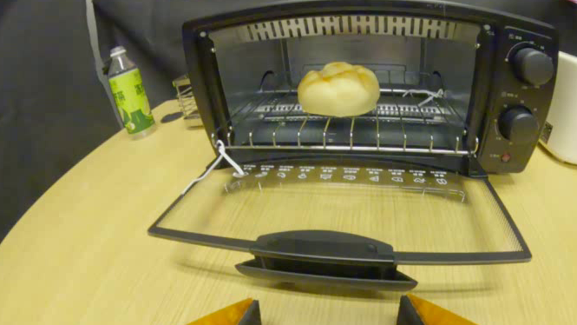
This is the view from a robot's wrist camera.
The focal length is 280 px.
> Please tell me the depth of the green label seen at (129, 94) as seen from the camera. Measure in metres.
0.417m
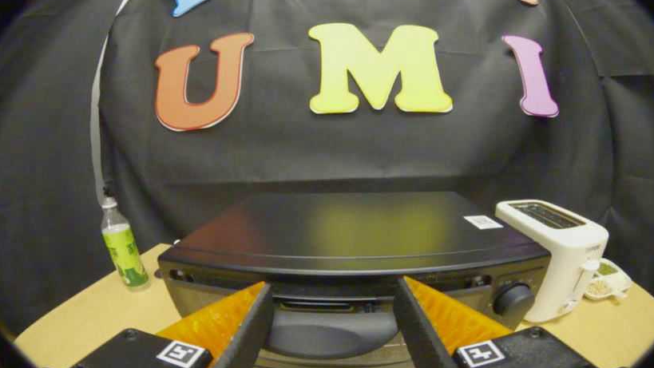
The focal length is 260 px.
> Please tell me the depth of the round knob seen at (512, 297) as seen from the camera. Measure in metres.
0.131m
